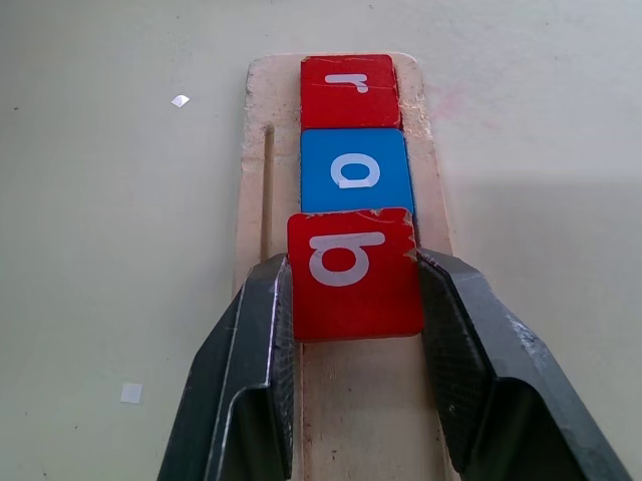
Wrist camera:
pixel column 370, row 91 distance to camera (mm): 130
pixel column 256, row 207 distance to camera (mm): 118
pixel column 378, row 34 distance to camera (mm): 153
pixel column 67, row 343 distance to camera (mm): 108
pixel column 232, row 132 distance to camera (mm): 135
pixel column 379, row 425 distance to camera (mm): 93
